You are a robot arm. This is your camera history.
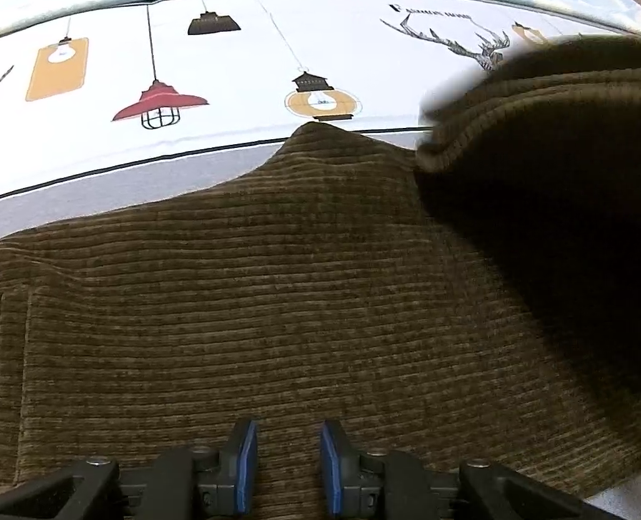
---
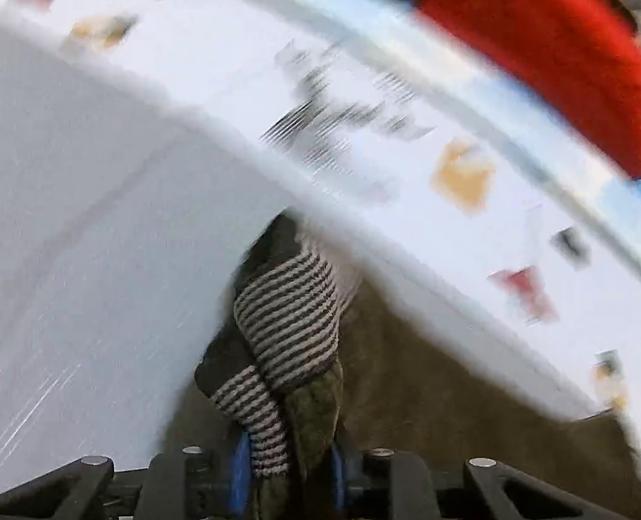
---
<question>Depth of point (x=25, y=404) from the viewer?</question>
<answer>I'd estimate 18.3 cm.</answer>
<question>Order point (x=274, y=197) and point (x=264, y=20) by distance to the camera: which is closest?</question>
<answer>Pretty sure it's point (x=274, y=197).</answer>
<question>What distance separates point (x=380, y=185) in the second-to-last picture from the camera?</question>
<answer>28.8 cm or so.</answer>
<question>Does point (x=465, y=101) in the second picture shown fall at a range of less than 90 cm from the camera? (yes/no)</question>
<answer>yes</answer>
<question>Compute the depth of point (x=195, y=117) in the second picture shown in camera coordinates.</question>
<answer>The camera is 35.7 cm from point (x=195, y=117) in the second picture shown.</answer>
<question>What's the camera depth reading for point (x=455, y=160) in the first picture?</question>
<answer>I'd say 25.1 cm.</answer>
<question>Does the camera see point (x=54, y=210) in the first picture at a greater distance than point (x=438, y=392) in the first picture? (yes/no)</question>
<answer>yes</answer>
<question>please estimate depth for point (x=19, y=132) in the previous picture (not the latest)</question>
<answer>It's about 32.5 cm away.</answer>
